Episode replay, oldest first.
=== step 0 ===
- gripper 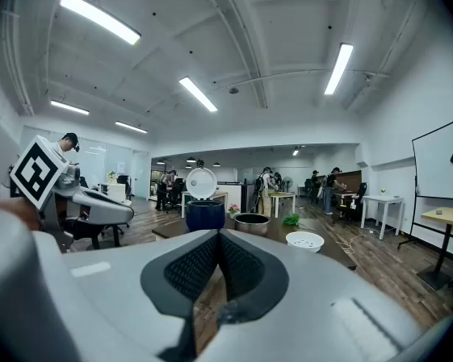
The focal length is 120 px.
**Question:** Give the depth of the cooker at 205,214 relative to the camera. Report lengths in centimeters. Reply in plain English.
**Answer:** The depth is 76 cm.

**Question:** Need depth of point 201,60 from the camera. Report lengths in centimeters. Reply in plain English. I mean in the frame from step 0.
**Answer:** Close to 186 cm.

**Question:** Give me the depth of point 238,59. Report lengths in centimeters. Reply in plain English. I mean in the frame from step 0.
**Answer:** Its depth is about 181 cm.

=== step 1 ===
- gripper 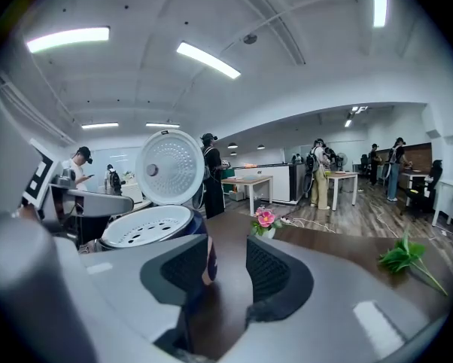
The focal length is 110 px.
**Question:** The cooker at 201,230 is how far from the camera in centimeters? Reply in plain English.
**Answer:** The cooker at 201,230 sits about 23 cm away.

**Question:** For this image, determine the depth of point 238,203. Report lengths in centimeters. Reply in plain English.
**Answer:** The depth is 304 cm.

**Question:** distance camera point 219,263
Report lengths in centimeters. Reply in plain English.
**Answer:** Its depth is about 35 cm.

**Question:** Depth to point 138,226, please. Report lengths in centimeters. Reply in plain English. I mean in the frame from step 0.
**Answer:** It's about 228 cm away.

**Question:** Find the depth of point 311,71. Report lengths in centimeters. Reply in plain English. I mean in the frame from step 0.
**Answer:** Looks like 139 cm.

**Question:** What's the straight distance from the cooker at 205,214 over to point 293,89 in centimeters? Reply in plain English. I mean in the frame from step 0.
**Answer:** Around 351 cm, point to point.

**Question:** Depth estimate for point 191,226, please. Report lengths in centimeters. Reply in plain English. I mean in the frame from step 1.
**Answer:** Somewhere near 22 cm.

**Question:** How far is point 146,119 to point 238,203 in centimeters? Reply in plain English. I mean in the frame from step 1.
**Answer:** About 519 cm apart.

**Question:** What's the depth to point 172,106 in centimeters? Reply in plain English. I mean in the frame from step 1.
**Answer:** Maybe 363 cm.

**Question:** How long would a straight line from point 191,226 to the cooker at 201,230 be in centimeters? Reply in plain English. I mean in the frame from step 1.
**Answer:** That's roughly 2 cm.

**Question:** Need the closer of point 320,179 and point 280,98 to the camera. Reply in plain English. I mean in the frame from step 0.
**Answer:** Point 280,98 is in front.

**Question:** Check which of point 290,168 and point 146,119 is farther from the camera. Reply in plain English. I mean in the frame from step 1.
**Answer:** Farther: point 146,119

